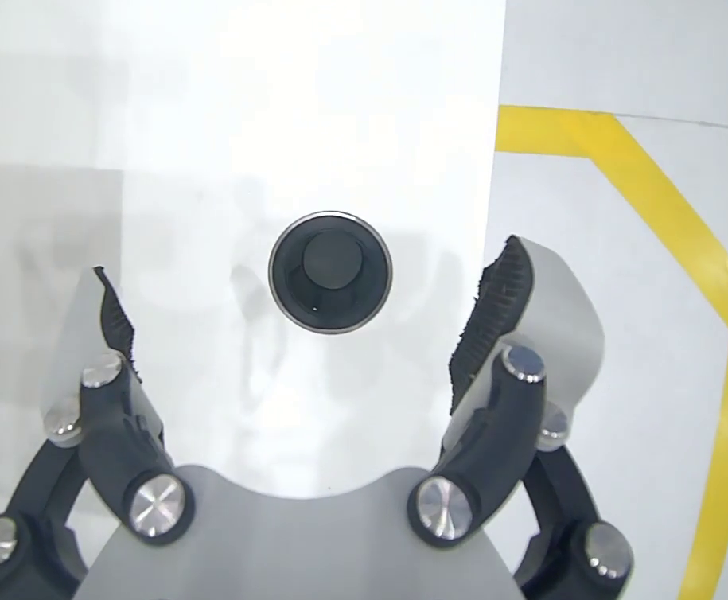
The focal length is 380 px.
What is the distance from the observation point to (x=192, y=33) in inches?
7.44

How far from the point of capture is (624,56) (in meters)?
0.763

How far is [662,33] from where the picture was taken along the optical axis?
29.90 inches

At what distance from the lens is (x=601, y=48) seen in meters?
0.759

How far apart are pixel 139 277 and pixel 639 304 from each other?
95.3 cm

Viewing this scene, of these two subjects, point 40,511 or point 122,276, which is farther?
point 122,276

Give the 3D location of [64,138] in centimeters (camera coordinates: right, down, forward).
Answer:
(-18.7, -9.8, 19.8)

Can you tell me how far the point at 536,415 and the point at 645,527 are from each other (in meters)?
1.146

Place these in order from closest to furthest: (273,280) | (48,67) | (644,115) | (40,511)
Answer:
(40,511) → (273,280) → (48,67) → (644,115)

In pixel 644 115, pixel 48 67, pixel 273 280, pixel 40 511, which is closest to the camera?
pixel 40 511

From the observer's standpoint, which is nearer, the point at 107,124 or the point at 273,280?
the point at 273,280

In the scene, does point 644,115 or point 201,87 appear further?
point 644,115

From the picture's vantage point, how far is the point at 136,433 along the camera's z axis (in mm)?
71

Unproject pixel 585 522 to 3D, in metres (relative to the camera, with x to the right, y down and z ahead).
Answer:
(0.041, 0.042, 0.079)

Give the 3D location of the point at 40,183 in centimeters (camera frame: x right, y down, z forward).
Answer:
(-20.5, -7.1, 20.3)

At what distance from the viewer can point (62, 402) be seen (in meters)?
0.075

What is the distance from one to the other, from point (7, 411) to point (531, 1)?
3.489 feet

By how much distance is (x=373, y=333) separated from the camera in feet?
0.745

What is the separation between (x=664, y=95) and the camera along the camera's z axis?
779 mm

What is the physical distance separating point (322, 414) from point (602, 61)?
0.941 meters

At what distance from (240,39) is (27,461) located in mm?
310

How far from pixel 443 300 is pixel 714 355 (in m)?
0.968

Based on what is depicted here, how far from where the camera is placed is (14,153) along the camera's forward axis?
19.9 cm
